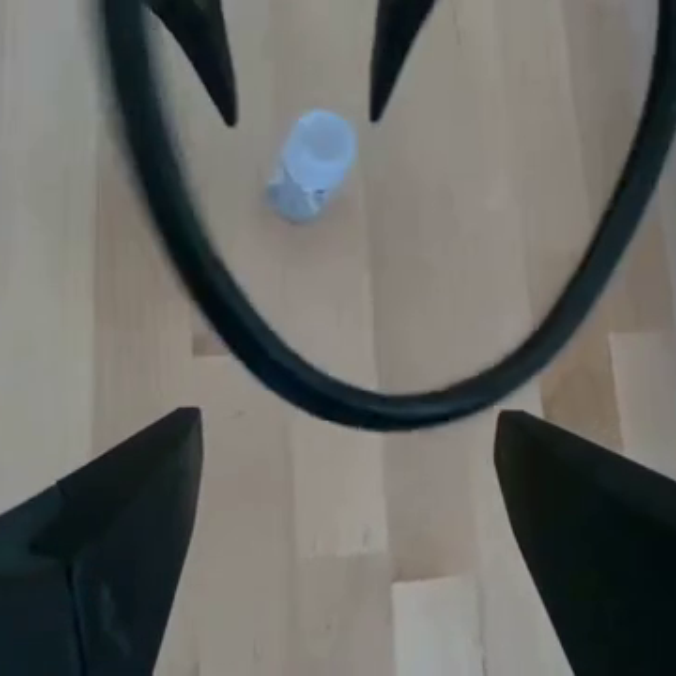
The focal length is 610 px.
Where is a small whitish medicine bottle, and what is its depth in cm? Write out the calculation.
Pixel: (318, 158)
Edges: (282, 152), (342, 182)
Size in pixels = sqrt((342 - 282)^2 + (182 - 152)^2) = 67 px
Real size ≈ 3.1 cm
Depth = focal length * real size / size in pixels = 610 * 3.1 / 67 = 28.2 cm
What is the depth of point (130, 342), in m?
0.300
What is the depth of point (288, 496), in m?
0.300
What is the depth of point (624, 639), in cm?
7.5
